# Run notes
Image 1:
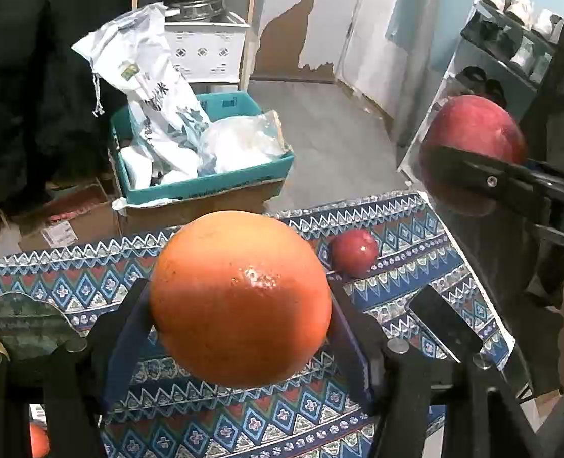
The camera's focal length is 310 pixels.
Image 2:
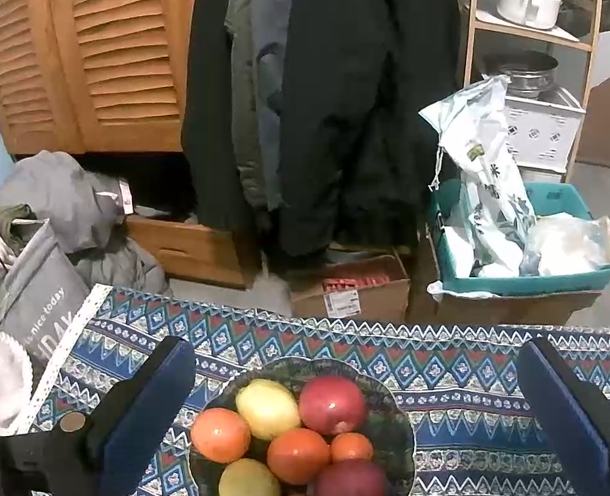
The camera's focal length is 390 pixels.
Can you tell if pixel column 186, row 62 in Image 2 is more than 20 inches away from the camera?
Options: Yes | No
Yes
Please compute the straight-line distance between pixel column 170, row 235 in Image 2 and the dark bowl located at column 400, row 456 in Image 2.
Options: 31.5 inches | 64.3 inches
31.5 inches
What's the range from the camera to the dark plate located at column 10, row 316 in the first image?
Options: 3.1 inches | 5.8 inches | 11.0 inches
11.0 inches
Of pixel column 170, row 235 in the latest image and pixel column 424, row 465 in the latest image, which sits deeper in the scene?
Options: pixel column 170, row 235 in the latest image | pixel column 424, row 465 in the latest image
pixel column 170, row 235 in the latest image
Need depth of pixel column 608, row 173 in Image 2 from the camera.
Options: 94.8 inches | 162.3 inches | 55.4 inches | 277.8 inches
55.4 inches
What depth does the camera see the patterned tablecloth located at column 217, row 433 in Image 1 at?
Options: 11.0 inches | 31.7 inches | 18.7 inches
11.0 inches
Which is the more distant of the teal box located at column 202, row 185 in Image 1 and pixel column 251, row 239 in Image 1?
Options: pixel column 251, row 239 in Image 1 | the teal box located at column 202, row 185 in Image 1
the teal box located at column 202, row 185 in Image 1
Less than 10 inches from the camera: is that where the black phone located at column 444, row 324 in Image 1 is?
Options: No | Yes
No
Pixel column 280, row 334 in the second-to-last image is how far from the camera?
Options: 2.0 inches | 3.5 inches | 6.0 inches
3.5 inches
